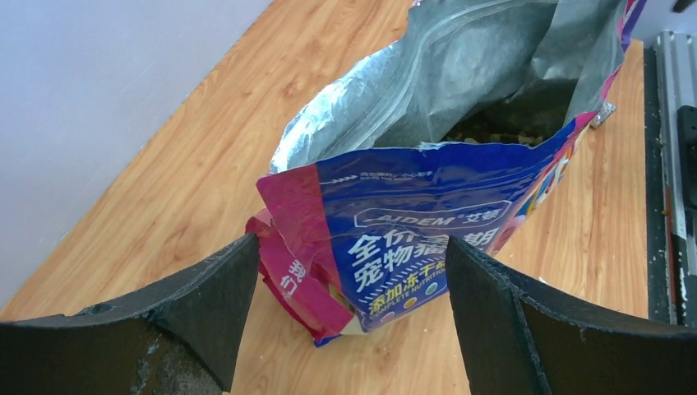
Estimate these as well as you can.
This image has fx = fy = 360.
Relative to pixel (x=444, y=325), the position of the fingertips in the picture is higher.
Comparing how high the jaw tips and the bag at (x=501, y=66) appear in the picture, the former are lower.
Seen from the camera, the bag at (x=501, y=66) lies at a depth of 25.7 cm.
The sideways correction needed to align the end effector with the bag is 10.8 cm right.
